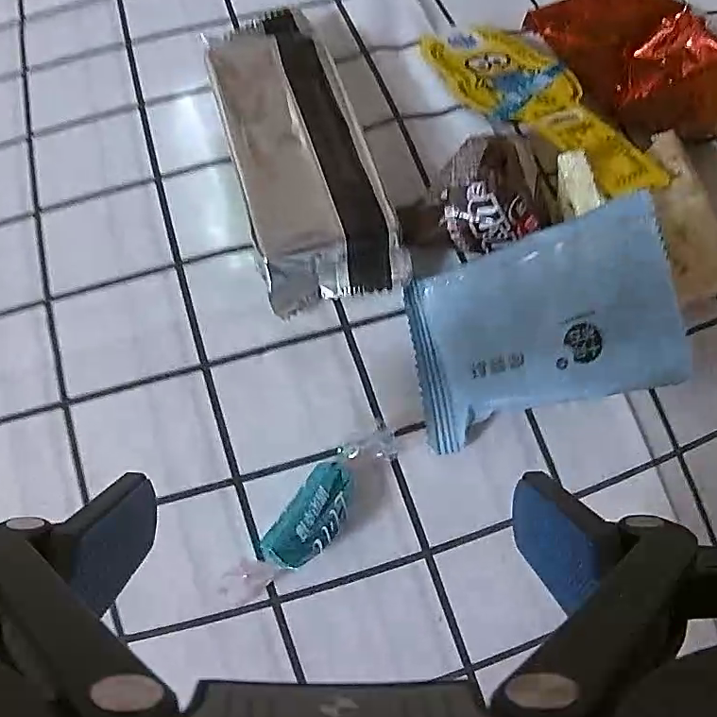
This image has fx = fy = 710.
Turn this picture through a full turn: is the red bag at pixel (646, 60) then on the left or right of it? right
To push the red bag at pixel (646, 60) off the nearer of the photo's left and right edges, which side of it do I poke, left or right? left
If the picture were gradually cropped from its left side, which of the silver bar or the blue packet at pixel (547, 325) would survive longer? the blue packet
Between the silver bar and the blue packet at pixel (547, 325), which has the larger pixel column number, counting from the image's left edge: the silver bar or the blue packet at pixel (547, 325)? the blue packet
